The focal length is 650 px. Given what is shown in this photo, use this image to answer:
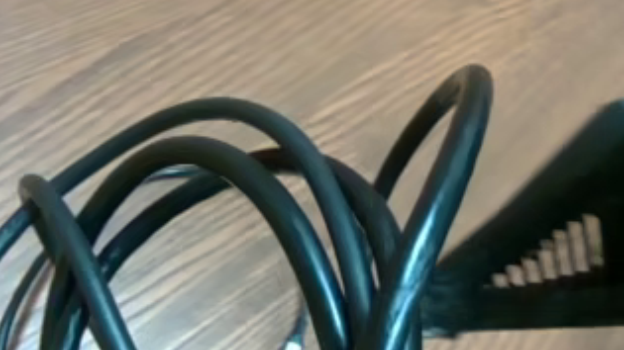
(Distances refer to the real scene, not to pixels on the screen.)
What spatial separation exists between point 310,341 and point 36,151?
0.651 feet

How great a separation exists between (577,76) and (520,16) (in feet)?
0.286

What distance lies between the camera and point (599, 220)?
0.523ft

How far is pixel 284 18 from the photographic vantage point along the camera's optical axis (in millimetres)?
542

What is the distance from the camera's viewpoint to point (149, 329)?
1.172 ft

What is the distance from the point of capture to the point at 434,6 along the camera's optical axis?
0.622m

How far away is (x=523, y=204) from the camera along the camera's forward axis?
16.0 centimetres

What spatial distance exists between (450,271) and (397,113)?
1.187 ft

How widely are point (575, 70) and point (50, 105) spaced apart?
485 mm

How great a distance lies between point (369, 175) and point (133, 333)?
0.201m

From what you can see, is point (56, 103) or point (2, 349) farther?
point (56, 103)

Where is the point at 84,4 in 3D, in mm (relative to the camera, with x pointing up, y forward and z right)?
(120, 481, -160)

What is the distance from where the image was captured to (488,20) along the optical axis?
63.8cm

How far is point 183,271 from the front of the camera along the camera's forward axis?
0.383 metres

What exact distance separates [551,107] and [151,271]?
1.312 feet

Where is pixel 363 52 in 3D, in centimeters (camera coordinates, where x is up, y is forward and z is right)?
(10.3, 54.9, 4.5)

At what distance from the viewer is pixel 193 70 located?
477 millimetres

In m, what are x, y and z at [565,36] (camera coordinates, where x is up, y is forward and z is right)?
(0.147, 0.669, 0.269)

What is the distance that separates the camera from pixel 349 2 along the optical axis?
0.583 metres
